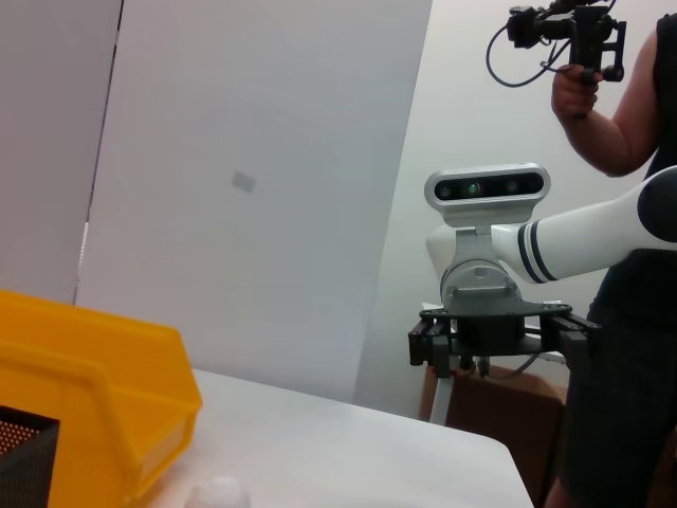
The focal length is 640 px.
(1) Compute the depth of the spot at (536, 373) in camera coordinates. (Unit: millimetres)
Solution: approx. 2744 mm
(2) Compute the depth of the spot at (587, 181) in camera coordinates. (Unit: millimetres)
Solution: approx. 2619 mm
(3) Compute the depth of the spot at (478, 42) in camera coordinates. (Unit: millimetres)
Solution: approx. 2552 mm
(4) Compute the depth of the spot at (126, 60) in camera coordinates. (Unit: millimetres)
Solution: approx. 819 mm
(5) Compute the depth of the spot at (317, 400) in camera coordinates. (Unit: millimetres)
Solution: approx. 819 mm
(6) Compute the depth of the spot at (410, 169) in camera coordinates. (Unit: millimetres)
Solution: approx. 2635 mm
